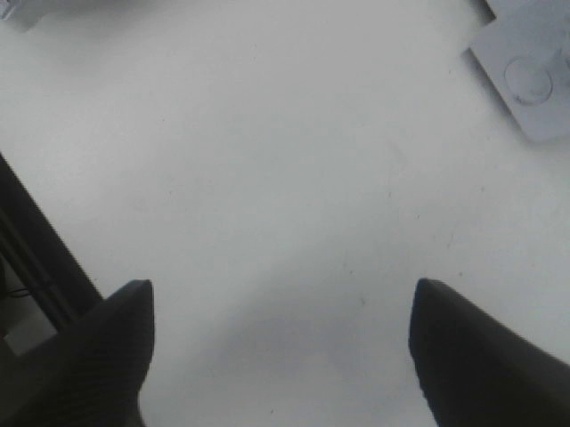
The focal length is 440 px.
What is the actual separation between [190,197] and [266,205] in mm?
52

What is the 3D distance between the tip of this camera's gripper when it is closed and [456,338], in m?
0.044

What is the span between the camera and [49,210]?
282mm

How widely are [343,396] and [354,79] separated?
0.227m

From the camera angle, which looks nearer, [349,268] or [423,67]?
[349,268]

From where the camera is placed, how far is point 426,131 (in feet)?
1.120

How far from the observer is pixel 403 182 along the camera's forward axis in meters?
0.333

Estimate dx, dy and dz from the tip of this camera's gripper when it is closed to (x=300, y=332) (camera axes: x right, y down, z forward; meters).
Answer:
(0.010, 0.063, 0.187)

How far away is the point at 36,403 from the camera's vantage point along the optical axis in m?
0.064

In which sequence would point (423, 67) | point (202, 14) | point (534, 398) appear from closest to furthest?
point (534, 398) → point (202, 14) → point (423, 67)

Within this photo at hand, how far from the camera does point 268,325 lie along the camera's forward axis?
303 millimetres

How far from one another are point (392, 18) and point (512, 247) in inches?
7.87

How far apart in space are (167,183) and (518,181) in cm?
26.9

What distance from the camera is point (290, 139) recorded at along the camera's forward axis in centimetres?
31.8

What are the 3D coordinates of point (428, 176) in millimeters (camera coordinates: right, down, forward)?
(109, -15, 338)

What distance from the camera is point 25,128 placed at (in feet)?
0.927

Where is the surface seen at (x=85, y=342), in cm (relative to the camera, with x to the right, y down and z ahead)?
(-3.7, 2.7, 8.4)

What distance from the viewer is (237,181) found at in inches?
12.08

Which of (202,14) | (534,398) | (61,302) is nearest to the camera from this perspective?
(534,398)

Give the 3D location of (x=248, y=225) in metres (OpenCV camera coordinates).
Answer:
(-0.025, 0.020, 0.306)

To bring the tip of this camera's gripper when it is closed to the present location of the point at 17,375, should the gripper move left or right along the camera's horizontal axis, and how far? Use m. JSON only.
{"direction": "left", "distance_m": 0.043}

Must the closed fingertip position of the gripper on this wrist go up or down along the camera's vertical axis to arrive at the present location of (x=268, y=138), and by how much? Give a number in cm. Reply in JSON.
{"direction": "up", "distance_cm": 7.2}

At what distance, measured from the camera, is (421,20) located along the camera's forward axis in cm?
34.9

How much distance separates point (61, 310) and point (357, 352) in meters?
0.197

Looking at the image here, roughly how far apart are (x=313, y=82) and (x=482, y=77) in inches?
5.52

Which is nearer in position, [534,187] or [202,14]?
[202,14]

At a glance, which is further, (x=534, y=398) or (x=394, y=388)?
(x=394, y=388)
